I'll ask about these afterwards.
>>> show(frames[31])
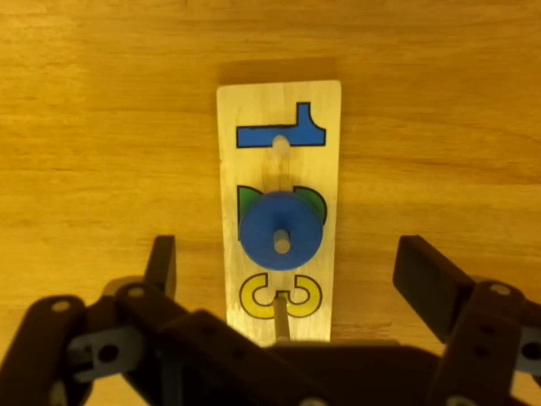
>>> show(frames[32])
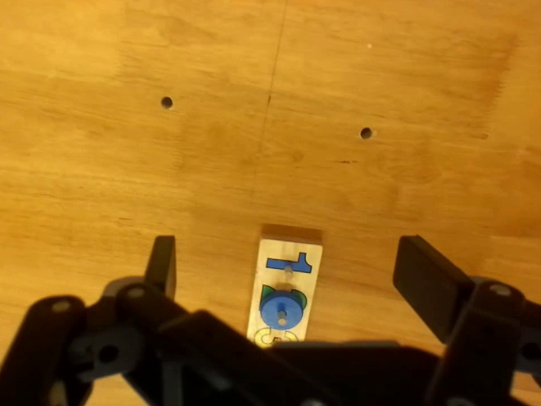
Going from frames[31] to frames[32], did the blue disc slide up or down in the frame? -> Down.
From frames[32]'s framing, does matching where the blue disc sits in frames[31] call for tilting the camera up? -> No.
